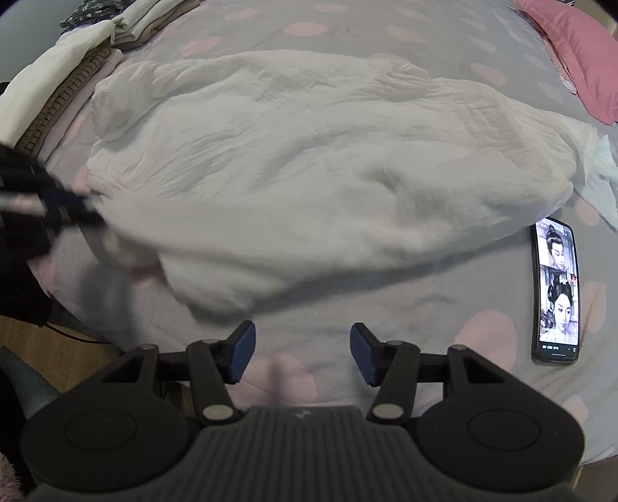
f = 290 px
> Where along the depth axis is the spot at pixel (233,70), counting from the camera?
Estimated at 307 millimetres.
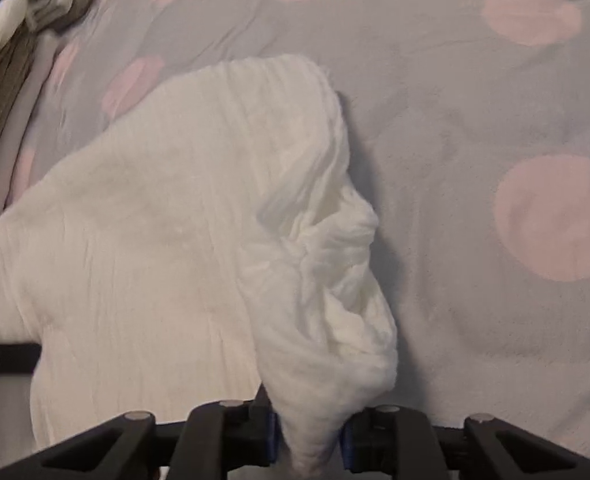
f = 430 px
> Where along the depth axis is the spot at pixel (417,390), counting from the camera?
Estimated at 190 millimetres.
